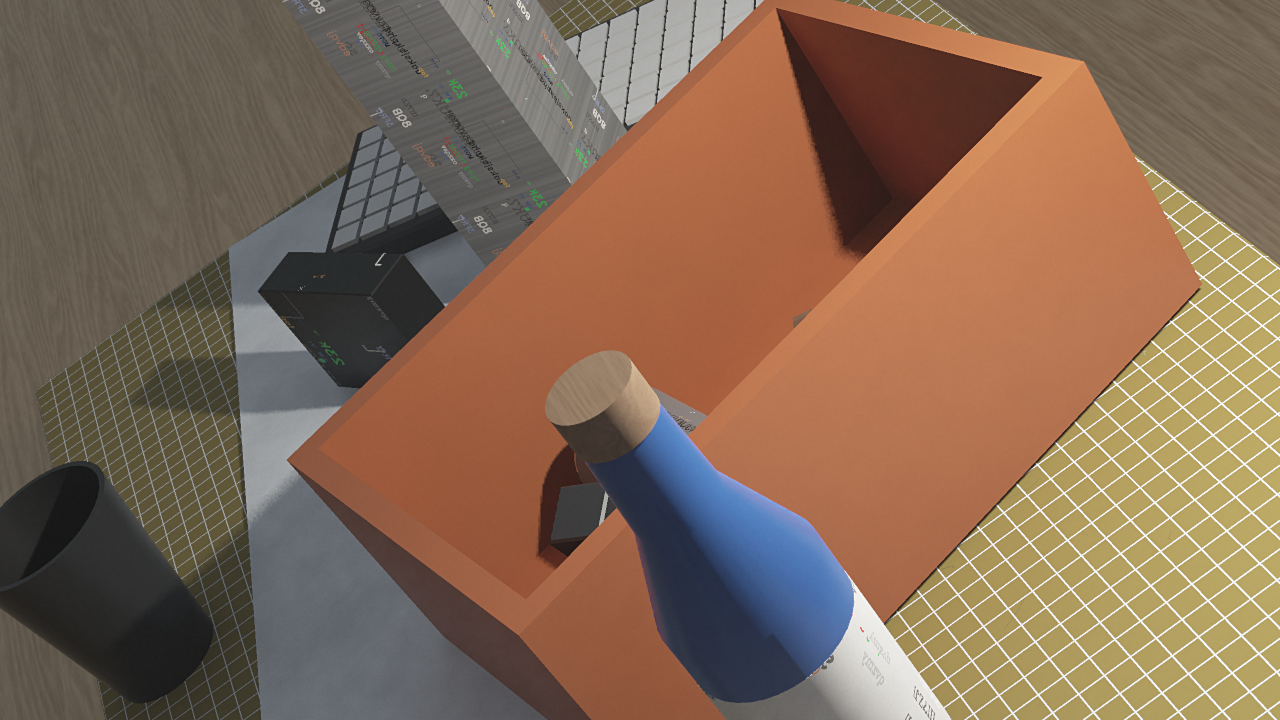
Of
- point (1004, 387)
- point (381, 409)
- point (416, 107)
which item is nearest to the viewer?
point (1004, 387)

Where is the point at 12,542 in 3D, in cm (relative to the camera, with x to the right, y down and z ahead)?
(-30.0, 8.7, 112.6)

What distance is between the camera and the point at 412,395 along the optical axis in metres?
0.986

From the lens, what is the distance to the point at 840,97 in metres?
1.050

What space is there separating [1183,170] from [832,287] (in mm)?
1065

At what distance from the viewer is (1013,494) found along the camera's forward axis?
92.0cm

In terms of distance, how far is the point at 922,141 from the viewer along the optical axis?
101.8 cm

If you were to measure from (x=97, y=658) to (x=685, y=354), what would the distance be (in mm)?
313

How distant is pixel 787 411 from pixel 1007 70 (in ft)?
0.544

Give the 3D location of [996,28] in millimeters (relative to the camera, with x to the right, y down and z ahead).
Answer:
(358, -333, 2366)

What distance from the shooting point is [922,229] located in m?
0.861

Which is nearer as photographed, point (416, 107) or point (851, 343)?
point (851, 343)

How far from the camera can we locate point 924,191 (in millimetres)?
1059

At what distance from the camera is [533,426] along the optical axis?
3.354 feet

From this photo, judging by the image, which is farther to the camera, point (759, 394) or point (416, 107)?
point (416, 107)

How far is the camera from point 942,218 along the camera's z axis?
34.02 inches

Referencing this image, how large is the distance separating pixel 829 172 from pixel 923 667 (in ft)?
0.907
